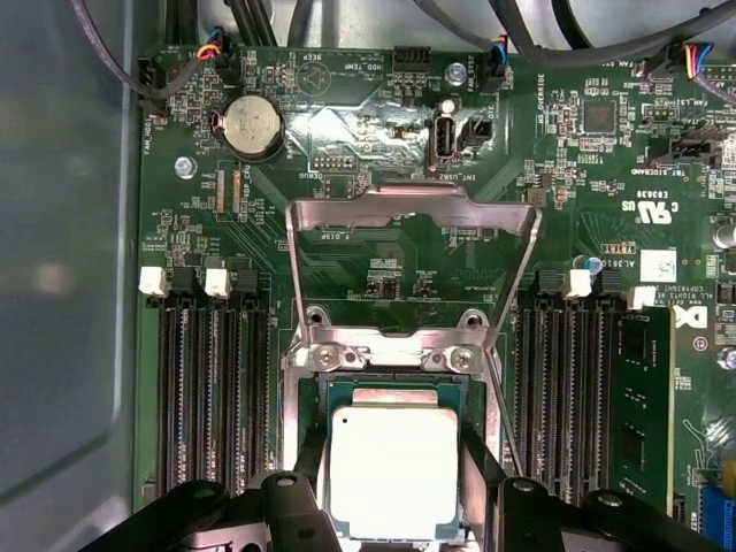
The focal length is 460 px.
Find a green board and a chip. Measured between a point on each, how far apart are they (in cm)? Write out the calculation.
Green board: at (573, 131), depth ~ 16.1 cm
Chip: at (599, 114), depth ~ 16.1 cm
Gap in the image plane ~ 1.1 cm
Depth gap = 16.1 - 16.1 = 0.0 cm
Straight-line distance = sqrt(gap in the image plane**2 + depth gap**2) = sqrt(1.1**2 + 0.0**2) = 1.1 cm
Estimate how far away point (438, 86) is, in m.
0.16
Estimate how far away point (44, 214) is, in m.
0.12
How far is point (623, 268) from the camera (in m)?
0.16
